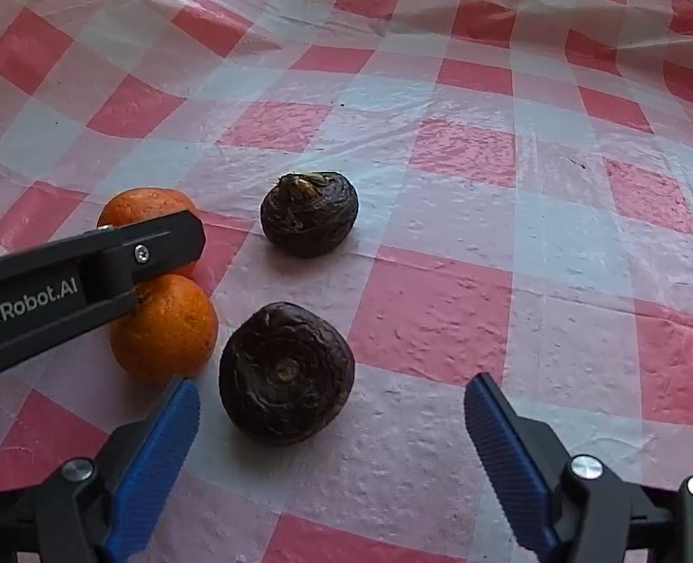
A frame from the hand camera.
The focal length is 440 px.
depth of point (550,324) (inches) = 6
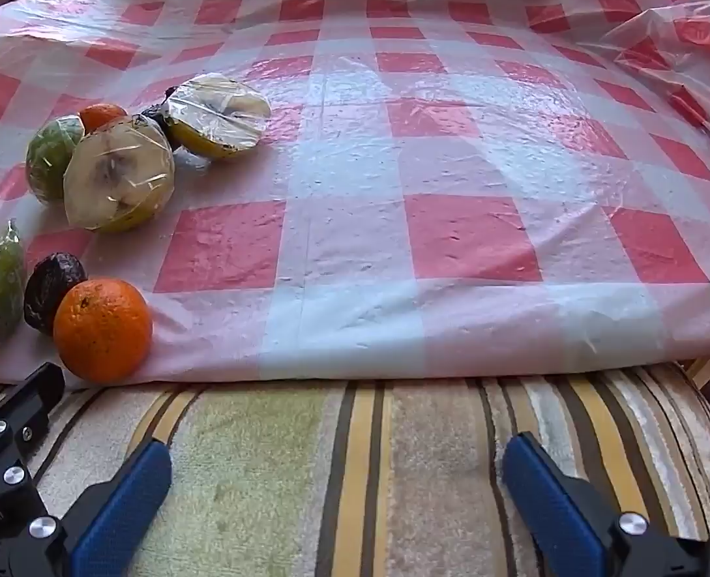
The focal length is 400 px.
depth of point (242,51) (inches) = 14
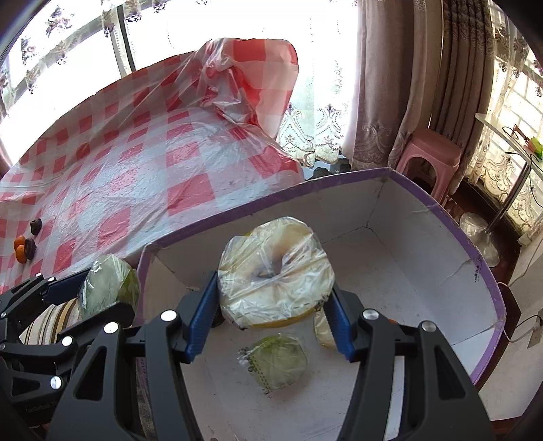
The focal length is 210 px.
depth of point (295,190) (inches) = 8
